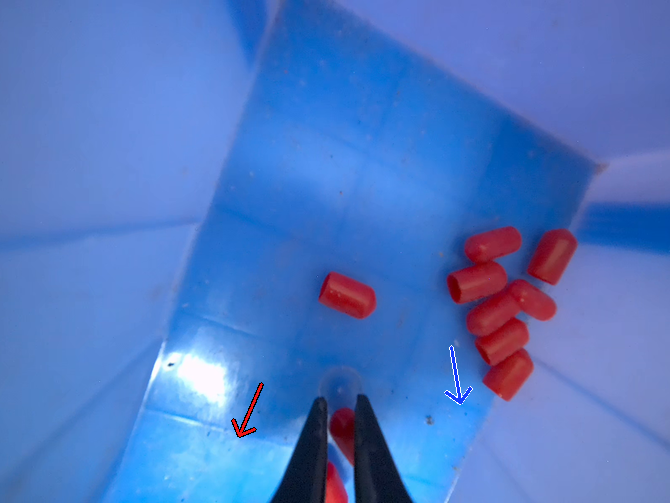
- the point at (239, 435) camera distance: 104 millimeters
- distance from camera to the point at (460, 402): 112 millimeters
